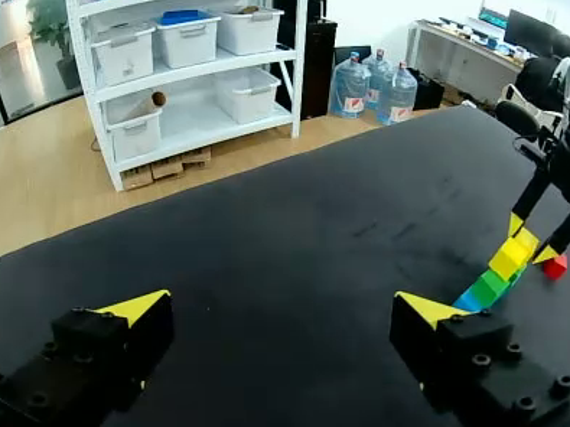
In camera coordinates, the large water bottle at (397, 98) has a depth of 193 centimeters.
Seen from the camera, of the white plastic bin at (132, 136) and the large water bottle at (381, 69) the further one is the large water bottle.
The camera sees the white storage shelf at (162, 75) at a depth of 124 centimeters.
